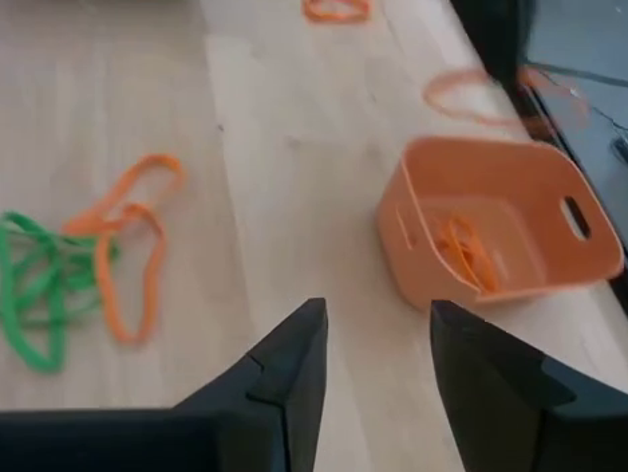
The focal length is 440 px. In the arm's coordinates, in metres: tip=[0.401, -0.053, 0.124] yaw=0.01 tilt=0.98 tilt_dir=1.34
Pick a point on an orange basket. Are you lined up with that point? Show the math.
Orange basket: pixel (497, 232)
Going straight down, the gripper lands at: (270, 418)
Error right in the picture ≈ 0.162 m
Error up in the picture ≈ 0.143 m
Picture right, in the arm's axes = (cos(yaw), sin(yaw)) = (cos(0.01), sin(0.01)) = (1.000, 0.010)
Picture up, in the arm's axes = (-sin(yaw), cos(yaw)) = (-0.010, 1.000)
Move = error right × picture right + error up × picture up = 0.162 × (1.000, 0.010) + 0.143 × (-0.010, 1.000) = (0.161, 0.145) m
New position = tip + move = (0.401, -0.053) + (0.161, 0.145) = (0.562, 0.092) m
Distance to move = √(0.161² + 0.145²) = 0.217 m
Lined up (within 0.02 m)? 0.217 ≥ 0.02, so no
